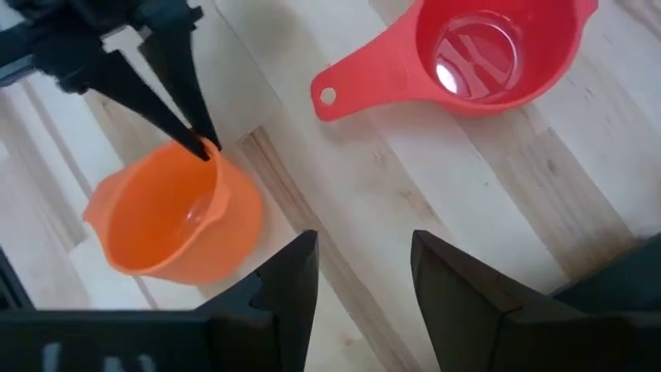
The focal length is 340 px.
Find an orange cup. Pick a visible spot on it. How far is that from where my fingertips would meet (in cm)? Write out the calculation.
Where the fingertips would meet: at (367, 246), depth ≈ 10.9 cm
Orange cup: at (172, 212), depth ≈ 23.4 cm
Forward = object depth - fingertip depth = 23.4 - 10.9 = 12.5 cm
Right of the fingertips ≈ -12.4 cm
Down from the fingertips ≈ -0.2 cm
Straight-line distance = √(forward² + right² + down²) = √(12.5² + (-12.4)² + (-0.2)²) = 17.6 cm
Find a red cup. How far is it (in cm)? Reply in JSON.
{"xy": [473, 55], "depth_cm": 20.7}
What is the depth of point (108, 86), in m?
0.158
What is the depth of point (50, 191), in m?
0.279
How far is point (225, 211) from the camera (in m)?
0.179
